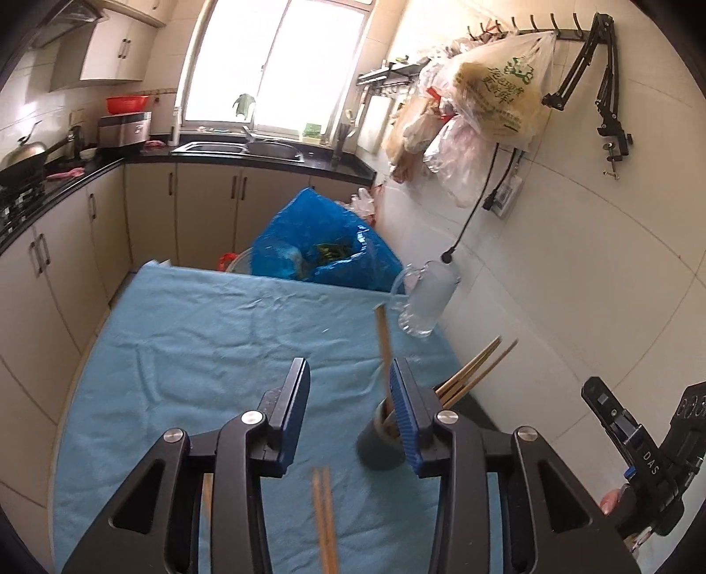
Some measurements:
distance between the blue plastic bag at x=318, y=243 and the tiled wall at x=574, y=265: 72.2 cm
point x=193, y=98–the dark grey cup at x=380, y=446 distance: 222.0 cm
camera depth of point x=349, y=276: 68.8 cm
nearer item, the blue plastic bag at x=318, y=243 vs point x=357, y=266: Point x=357, y=266
